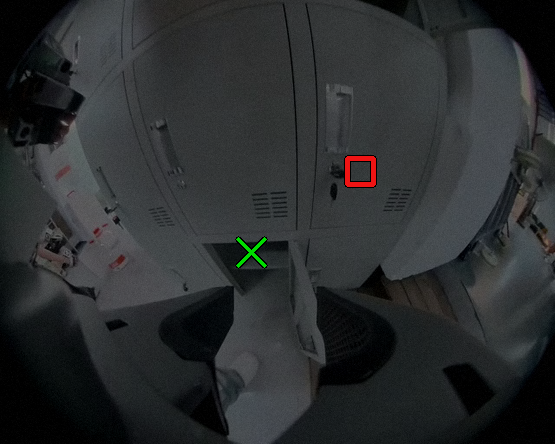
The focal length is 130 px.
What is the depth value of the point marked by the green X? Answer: The camera depth at the point marked by the green X is 55.6 cm.
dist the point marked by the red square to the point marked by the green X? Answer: Measured point to point, the point marked by the red square and the point marked by the green X are 49.2 cm apart.
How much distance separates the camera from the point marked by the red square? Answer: The distance from the camera to the point marked by the red square is 20.4 cm.
